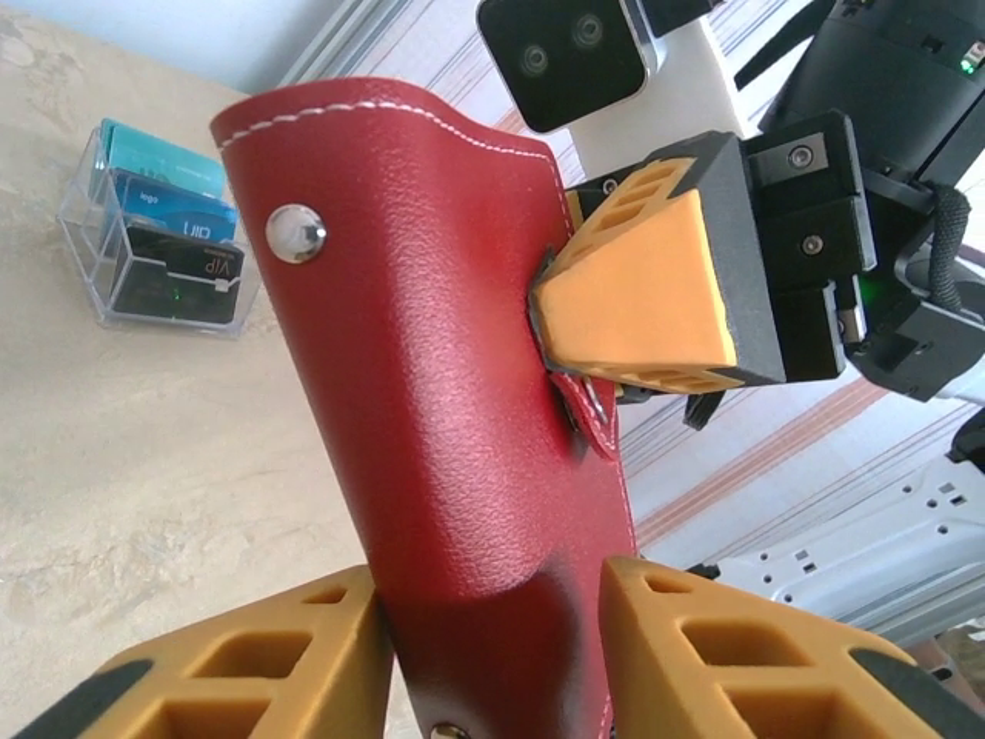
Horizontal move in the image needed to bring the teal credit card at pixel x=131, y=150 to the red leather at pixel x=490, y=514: right.
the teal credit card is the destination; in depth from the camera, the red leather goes farther
